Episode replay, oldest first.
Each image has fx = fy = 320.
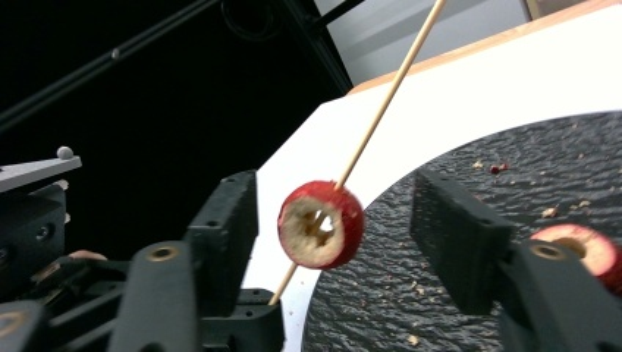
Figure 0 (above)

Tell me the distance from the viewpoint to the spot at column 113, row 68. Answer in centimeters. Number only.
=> 105.6
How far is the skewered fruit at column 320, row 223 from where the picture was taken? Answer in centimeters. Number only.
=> 10.9
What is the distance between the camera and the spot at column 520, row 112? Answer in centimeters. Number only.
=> 23.8
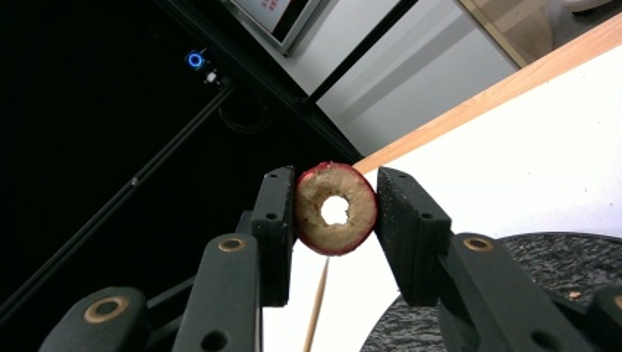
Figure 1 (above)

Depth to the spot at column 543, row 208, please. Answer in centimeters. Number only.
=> 21.0
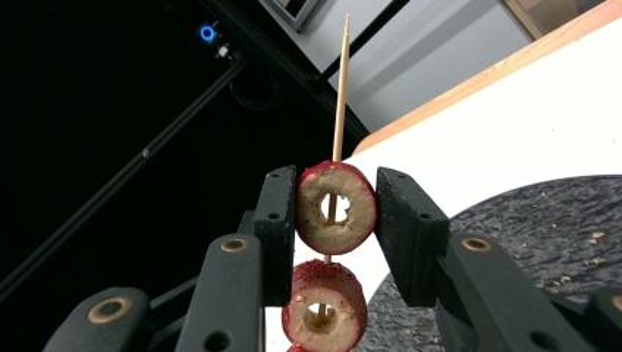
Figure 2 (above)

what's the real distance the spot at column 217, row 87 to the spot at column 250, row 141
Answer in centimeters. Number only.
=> 26.6
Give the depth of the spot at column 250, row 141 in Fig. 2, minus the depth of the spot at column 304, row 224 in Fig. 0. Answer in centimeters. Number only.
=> 129.6
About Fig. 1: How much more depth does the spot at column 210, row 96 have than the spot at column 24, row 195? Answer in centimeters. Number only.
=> 41.1
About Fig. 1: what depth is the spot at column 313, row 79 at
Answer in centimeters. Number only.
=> 165.2
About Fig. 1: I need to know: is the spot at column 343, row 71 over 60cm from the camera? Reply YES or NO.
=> YES
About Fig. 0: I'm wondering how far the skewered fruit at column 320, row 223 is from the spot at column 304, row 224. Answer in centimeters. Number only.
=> 0.6
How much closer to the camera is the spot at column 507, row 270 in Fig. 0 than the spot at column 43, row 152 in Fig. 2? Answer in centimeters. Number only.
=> 97.3
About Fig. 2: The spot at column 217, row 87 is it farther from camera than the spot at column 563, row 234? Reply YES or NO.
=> YES
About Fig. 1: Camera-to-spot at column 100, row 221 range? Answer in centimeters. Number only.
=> 105.5
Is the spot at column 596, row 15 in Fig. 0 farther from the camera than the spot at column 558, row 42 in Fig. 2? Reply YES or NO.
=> NO
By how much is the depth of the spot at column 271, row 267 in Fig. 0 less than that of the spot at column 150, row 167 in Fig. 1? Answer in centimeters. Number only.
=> 91.1
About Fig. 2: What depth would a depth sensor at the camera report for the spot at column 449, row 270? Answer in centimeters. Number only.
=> 6.7
